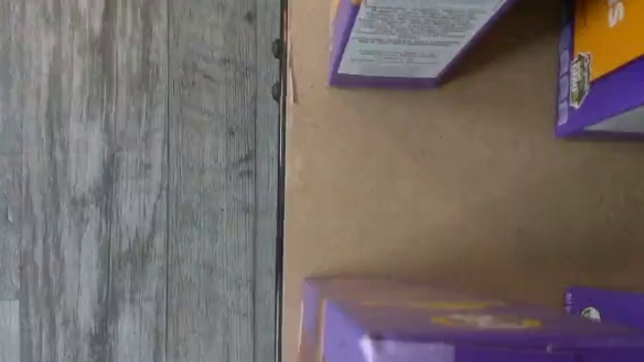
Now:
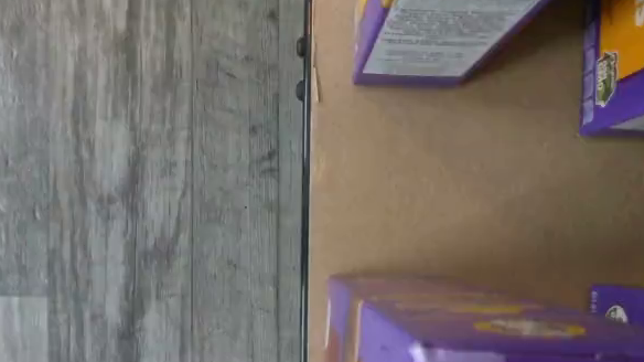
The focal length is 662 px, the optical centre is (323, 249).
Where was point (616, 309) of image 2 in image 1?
[590, 310]
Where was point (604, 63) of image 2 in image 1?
[578, 64]
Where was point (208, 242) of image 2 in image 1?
[184, 245]
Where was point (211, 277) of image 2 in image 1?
[186, 281]
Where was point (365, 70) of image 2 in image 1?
[339, 70]
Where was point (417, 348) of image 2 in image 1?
[365, 340]
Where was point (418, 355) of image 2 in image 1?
[366, 348]
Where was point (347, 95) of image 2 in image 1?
[323, 96]
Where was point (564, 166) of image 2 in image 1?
[539, 168]
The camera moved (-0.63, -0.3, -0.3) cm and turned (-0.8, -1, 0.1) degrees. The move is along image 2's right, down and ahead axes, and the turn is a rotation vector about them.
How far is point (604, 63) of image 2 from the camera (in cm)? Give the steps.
Same point in image 1: (578, 64)
Lens distortion: small
Without the rotation = (578, 64) rotated by (0.8, 1, -0.1) degrees = (592, 52)
Parallax in x = 592 - 604 = -12 px
Pixels from centre = 592 - 323 = 269 px
Depth = (focal length * move right - pixels from centre * move ahead) / parallax = (662 * (-0.63) - 269 * (-0.3)) / (-12) = (-417.06 - (-80.7)) / (-12) = -336.36 / (-12) = 28.0 cm
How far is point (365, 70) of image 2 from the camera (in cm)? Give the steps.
Same point in image 1: (339, 70)
Lens distortion: small
Without the rotation = (339, 70) rotated by (0.8, 1, -0.1) degrees = (350, 60)
Parallax in x = 350 - 365 = -15 px
Pixels from centre = 350 - 323 = 27 px
Depth = (focal length * move right - pixels from centre * move ahead) / parallax = (662 * (-0.63) - 27 * (-0.3)) / (-15) = (-417.06 - (-8.1)) / (-15) = -408.96 / (-15) = 27.3 cm
